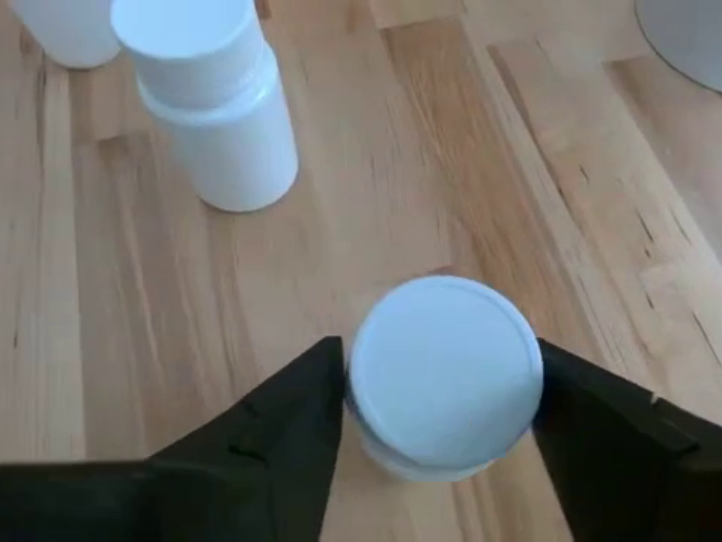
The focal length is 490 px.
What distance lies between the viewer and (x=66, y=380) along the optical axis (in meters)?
0.157

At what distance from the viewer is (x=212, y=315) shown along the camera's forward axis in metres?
0.164

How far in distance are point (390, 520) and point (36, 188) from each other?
0.555 ft

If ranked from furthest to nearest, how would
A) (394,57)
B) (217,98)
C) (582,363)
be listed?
(394,57)
(217,98)
(582,363)

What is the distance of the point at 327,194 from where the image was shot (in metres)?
0.182

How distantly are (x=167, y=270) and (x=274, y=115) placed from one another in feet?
0.213

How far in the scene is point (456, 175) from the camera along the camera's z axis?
0.184 meters

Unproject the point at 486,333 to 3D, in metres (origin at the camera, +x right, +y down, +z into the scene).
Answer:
(0.023, 0.011, 0.087)

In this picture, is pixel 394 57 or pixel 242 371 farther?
pixel 394 57

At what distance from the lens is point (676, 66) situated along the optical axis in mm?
204

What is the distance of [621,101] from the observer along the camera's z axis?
7.78 inches

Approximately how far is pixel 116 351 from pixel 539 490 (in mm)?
137

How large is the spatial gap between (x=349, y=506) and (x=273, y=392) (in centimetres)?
7.6

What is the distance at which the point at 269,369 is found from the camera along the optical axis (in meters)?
0.156

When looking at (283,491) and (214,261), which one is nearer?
(283,491)

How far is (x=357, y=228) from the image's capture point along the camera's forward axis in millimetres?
176

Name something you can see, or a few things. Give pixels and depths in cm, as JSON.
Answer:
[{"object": "white pill bottle", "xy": [441, 375], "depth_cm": 8.4}]

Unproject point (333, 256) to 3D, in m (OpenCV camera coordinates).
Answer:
(-0.009, -0.005, 0.171)
